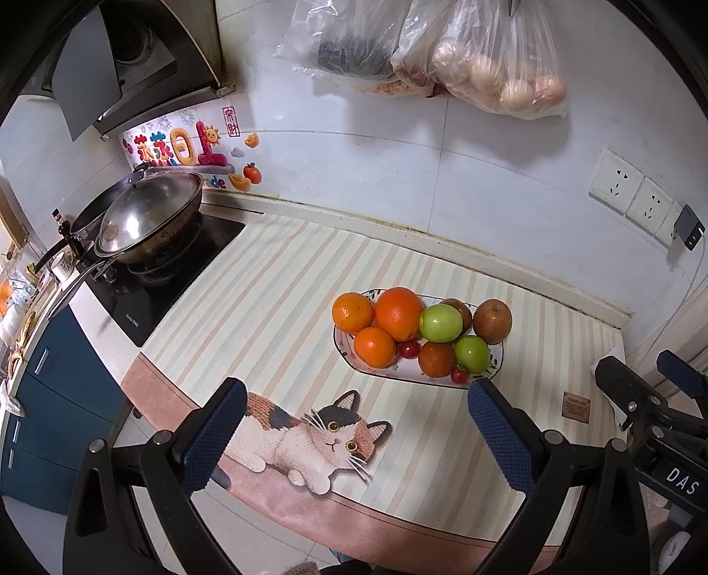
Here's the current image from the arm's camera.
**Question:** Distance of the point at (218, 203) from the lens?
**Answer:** Estimated at 713 mm.

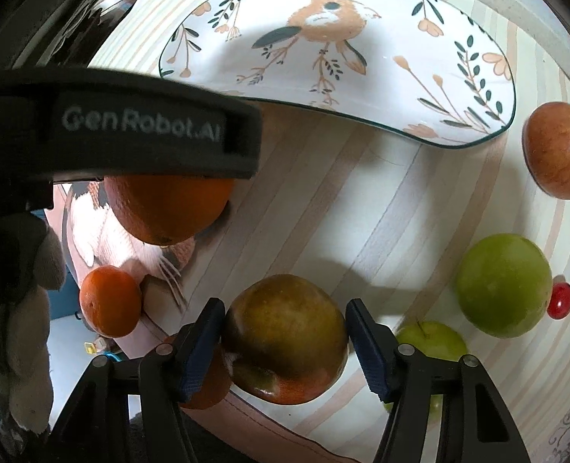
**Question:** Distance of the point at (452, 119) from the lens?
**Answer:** Estimated at 103 mm.

